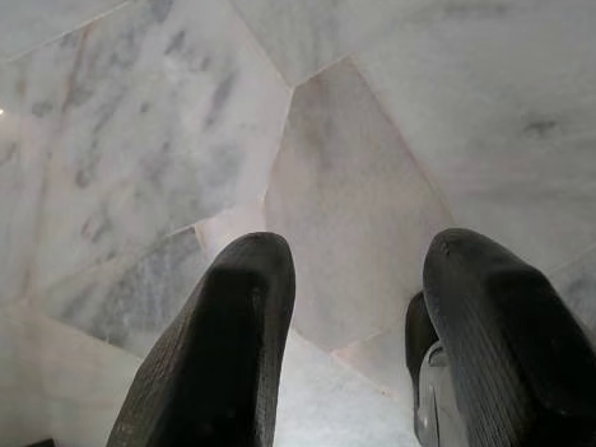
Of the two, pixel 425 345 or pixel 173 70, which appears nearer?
pixel 425 345

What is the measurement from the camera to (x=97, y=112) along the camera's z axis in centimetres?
74.4

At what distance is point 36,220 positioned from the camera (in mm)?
753

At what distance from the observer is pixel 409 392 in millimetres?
659

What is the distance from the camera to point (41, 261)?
749 millimetres

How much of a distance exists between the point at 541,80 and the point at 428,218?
0.23 m

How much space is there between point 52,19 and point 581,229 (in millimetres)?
789

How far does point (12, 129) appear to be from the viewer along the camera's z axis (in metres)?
0.76

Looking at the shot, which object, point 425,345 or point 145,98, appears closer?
point 425,345

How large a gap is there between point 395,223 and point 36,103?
0.54m

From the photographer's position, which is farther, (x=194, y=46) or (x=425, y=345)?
(x=194, y=46)

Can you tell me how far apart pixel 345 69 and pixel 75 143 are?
15.56 inches

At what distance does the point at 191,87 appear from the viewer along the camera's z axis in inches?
28.51

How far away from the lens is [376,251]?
67.4cm

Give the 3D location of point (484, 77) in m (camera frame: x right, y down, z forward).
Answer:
(0.245, -0.192, 0.664)

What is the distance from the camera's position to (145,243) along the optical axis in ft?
2.38

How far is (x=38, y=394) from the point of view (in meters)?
0.75

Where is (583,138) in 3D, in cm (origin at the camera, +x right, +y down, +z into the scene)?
(36.5, -10.9, 64.0)

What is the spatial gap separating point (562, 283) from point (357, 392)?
0.970 ft

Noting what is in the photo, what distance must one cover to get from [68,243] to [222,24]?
37.6cm

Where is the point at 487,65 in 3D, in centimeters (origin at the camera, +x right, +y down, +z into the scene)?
(24.9, -20.7, 66.4)
